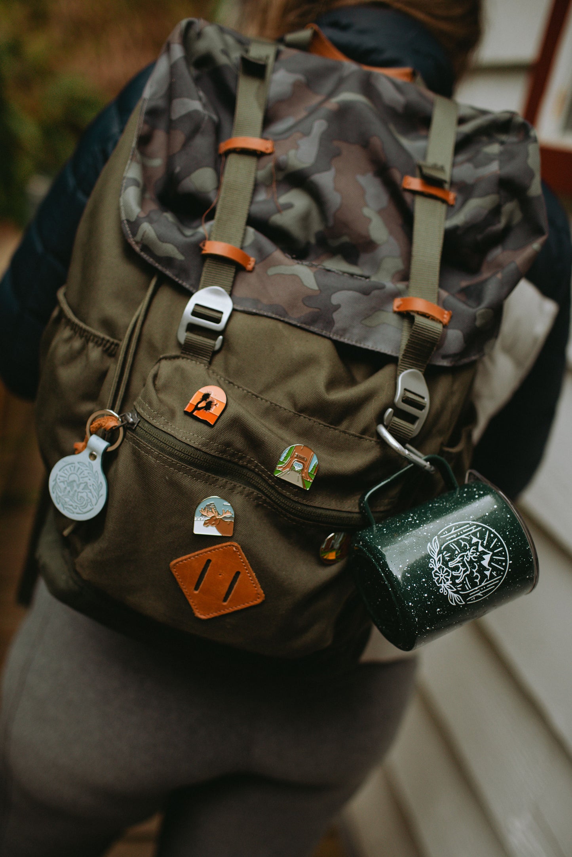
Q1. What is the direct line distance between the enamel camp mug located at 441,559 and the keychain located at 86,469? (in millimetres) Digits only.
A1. 199

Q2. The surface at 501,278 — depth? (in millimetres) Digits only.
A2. 403

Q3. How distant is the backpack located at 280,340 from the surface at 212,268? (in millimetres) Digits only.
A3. 56

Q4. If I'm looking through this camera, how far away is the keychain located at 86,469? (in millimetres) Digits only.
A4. 379

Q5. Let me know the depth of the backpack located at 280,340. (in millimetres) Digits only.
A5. 380

